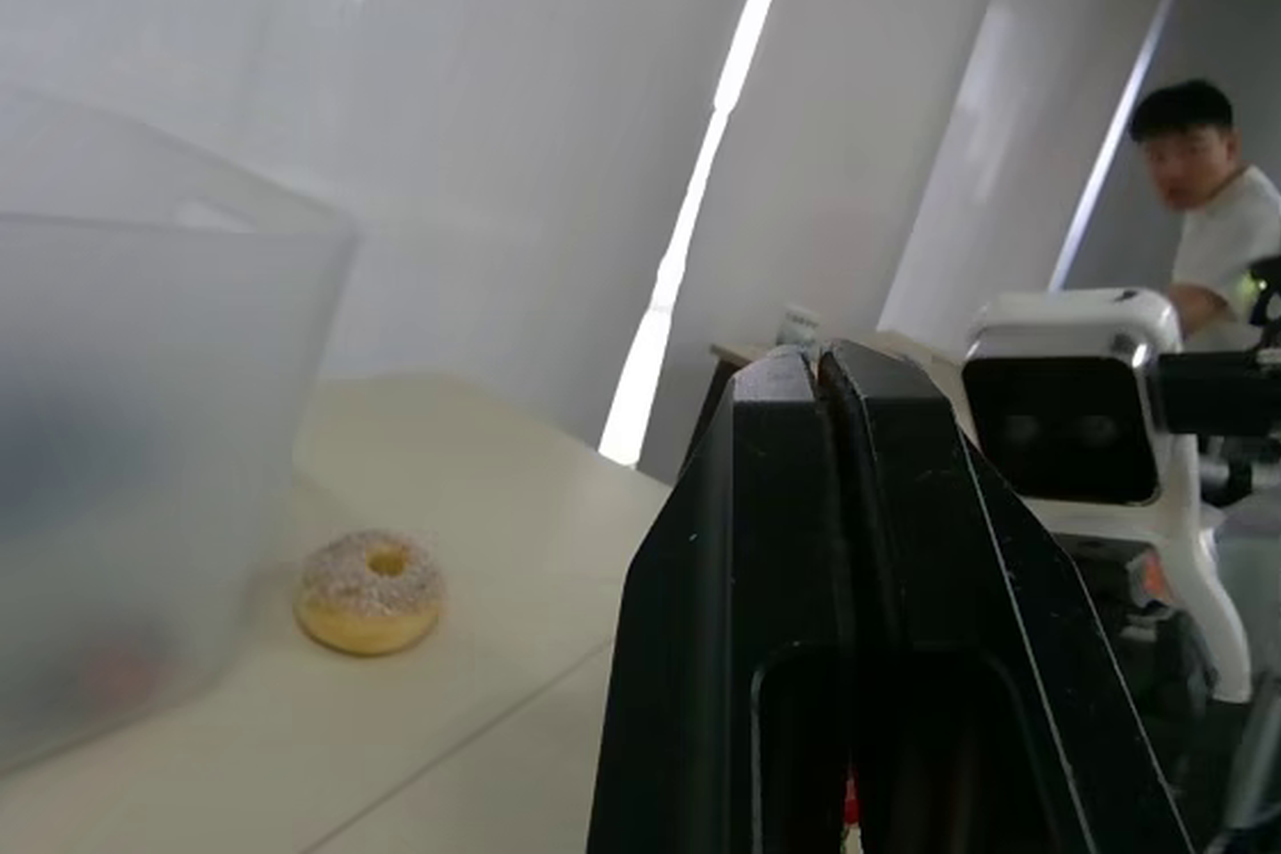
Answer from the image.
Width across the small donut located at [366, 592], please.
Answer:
7.6 centimetres
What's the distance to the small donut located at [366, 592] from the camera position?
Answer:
46.5 centimetres
